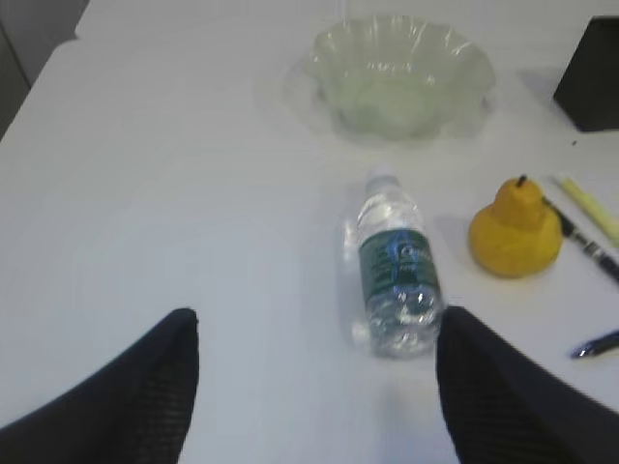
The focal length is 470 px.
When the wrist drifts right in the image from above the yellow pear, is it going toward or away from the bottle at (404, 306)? Away from.
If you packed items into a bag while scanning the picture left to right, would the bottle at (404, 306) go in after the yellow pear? No.
